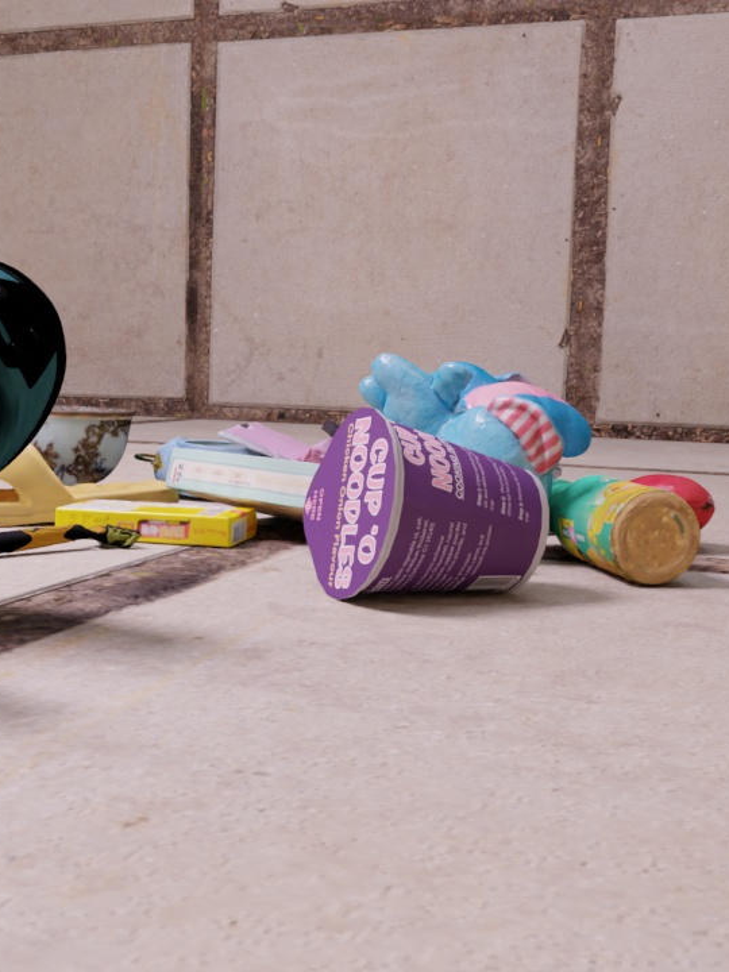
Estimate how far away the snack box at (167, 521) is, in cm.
102.6
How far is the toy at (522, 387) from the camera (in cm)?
122.3
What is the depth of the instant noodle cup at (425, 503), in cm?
80.7
